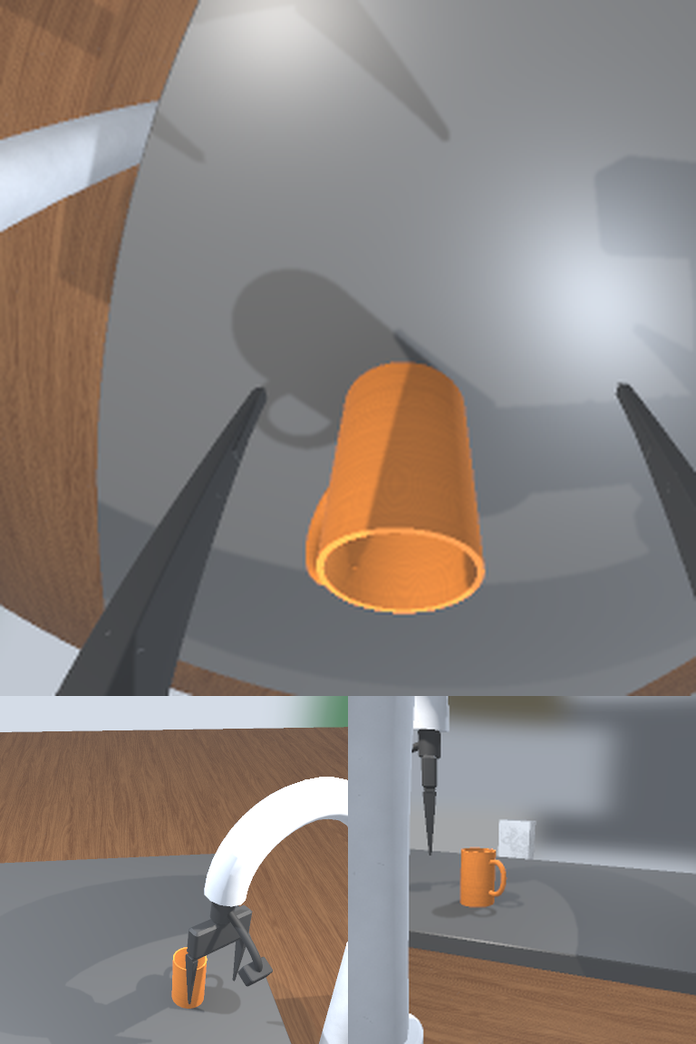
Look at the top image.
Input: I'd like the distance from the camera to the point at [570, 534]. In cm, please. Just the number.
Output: 32.2
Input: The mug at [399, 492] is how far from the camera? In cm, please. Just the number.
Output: 18.0
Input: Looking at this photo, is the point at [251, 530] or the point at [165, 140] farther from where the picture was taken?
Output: point at [251, 530]
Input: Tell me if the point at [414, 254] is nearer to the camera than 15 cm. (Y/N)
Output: N
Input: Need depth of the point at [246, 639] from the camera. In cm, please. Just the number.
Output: 48.1
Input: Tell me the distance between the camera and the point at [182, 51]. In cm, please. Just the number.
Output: 18.5
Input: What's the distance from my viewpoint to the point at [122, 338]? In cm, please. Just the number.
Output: 27.3
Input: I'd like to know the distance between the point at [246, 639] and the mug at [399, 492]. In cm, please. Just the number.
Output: 43.2
